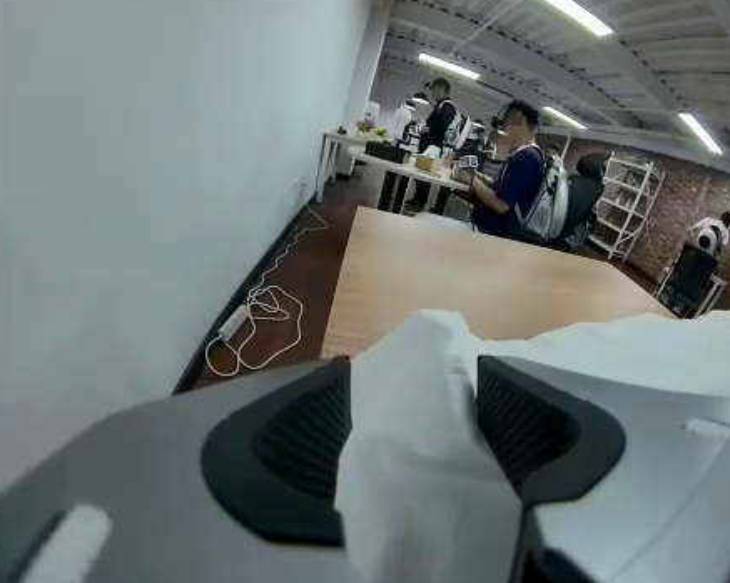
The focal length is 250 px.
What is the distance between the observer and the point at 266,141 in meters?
1.141

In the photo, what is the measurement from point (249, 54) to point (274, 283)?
117.4 centimetres

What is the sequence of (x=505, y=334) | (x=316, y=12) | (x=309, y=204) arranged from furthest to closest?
(x=309, y=204), (x=316, y=12), (x=505, y=334)

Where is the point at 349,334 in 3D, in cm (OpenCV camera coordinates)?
(-1.6, 4.4, 26.3)

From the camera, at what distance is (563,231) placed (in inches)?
43.74

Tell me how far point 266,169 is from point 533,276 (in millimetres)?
1384

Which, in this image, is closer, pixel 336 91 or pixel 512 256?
pixel 512 256

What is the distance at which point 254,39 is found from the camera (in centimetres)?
64.3

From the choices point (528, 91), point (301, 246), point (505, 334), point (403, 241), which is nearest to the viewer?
point (505, 334)

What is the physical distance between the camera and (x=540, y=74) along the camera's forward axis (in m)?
2.571

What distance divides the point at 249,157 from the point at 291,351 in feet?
2.970

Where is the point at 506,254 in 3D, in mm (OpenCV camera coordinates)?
(317, -74, 505)

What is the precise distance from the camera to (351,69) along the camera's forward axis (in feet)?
8.096

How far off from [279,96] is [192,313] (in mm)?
1109

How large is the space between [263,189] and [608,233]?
5840 millimetres

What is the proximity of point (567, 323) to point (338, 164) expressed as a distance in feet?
12.617

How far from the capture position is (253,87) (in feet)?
2.667

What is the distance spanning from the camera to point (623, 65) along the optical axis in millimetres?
1267

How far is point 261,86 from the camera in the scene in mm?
863

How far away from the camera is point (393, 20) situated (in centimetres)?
249.6

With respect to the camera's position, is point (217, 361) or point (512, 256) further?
point (217, 361)

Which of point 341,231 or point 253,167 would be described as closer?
point 253,167

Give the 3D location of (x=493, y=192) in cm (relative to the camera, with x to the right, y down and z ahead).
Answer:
(68.4, -51.7, 116.1)
